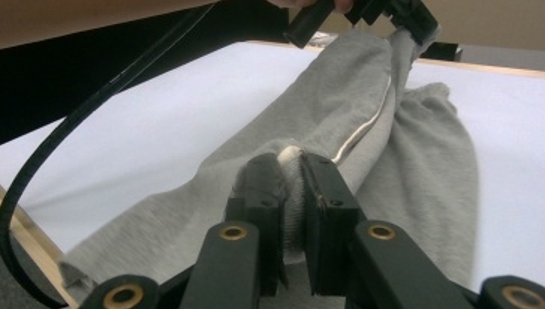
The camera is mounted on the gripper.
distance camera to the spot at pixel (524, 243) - 22.7 cm
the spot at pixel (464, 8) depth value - 164.8 cm
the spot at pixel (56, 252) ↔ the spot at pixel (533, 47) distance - 206.6 cm
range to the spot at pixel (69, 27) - 21.1 cm
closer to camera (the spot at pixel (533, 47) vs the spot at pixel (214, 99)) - the spot at pixel (214, 99)
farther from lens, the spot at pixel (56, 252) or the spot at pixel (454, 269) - the spot at pixel (56, 252)
